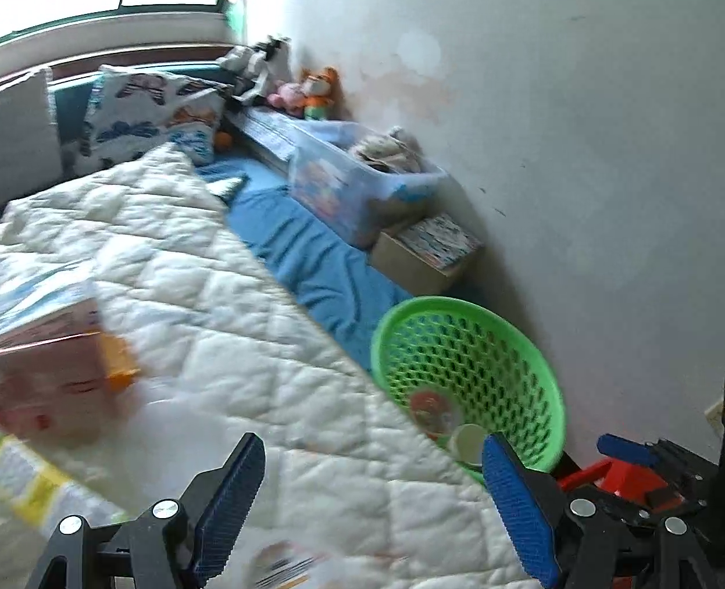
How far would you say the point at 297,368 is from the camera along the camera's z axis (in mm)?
287

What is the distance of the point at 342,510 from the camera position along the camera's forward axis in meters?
0.208

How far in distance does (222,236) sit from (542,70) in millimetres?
922

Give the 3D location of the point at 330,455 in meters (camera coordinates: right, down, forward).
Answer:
(-0.024, 0.115, 0.238)

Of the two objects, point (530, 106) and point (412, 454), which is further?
point (530, 106)

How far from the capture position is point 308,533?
19.0 cm

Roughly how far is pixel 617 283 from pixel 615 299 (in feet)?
0.144

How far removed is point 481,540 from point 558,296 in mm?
860

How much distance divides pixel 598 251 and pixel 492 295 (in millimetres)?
367

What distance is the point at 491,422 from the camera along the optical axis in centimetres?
51.5

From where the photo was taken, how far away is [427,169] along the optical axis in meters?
1.048

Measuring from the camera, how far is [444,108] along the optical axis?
39.32 inches

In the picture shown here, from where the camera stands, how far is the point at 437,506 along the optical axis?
8.90 inches

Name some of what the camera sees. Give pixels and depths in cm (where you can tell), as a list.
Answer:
- clear storage bin [354, 181]
- yellow-labelled wrapper [23, 479]
- pink-orange carton [52, 379]
- cardboard box [423, 252]: 97.8 cm
- green mesh basket [511, 356]
- blue sheet [325, 263]: 93.3 cm

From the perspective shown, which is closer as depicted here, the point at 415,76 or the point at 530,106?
the point at 530,106

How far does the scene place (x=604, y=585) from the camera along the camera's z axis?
0.039 meters

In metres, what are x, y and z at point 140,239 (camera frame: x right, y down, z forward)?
(-0.252, -0.071, 0.352)
